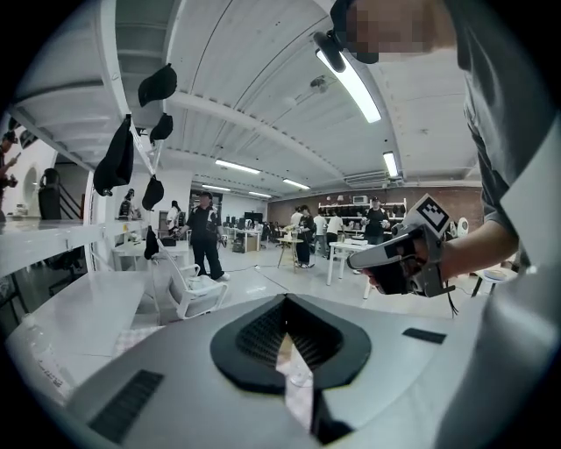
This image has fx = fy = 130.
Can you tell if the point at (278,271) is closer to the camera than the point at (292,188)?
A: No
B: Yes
B

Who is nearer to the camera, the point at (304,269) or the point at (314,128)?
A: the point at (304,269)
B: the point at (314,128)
B

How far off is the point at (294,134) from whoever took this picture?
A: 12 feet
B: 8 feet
B

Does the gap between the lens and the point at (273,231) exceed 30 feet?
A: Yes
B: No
B

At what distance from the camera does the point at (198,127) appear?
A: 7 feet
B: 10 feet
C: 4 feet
A

